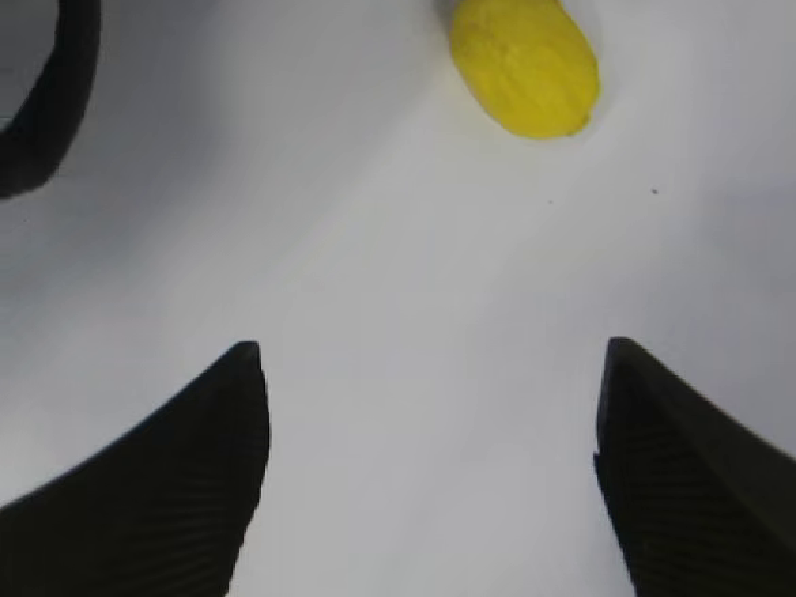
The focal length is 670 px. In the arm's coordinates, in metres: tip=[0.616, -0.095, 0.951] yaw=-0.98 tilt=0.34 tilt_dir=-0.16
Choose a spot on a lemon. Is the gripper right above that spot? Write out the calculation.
Lemon: pixel (525, 56)
Going straight down, the gripper lands at: (333, 238)
Offset right in the picture ≈ 0.065 m
Offset up in the picture ≈ 0.071 m
Picture right, in the arm's axes = (cos(yaw), sin(yaw)) = (cos(-0.98), sin(-0.98)) = (0.557, -0.830)
Picture up, in the arm's axes = (-sin(yaw), cos(yaw)) = (0.830, 0.557)
Move = offset right × picture right + offset up × picture up = 0.065 × (0.557, -0.830) + 0.071 × (0.830, 0.557) = (0.095, -0.014) m
Goal = tip + move = (0.616, -0.095) + (0.095, -0.014) = (0.711, -0.109) m
Distance to move = √(0.095² + (-0.014)²) = 0.096 m
Lined up (within 0.02 m)? 0.096 ≥ 0.02, so no
